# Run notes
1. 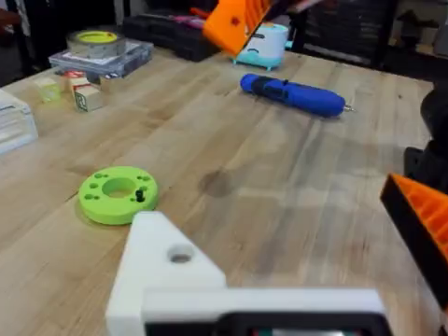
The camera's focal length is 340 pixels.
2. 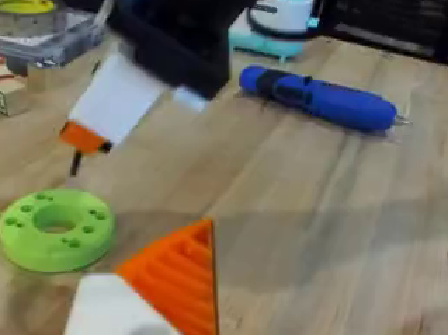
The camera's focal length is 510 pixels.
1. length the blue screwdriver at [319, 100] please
Approx. 20.8 cm
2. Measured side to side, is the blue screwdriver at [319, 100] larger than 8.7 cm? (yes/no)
No
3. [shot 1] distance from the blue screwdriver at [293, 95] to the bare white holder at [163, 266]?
Approx. 55.8 cm
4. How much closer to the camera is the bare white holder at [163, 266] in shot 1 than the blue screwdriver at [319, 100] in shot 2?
50.7 cm
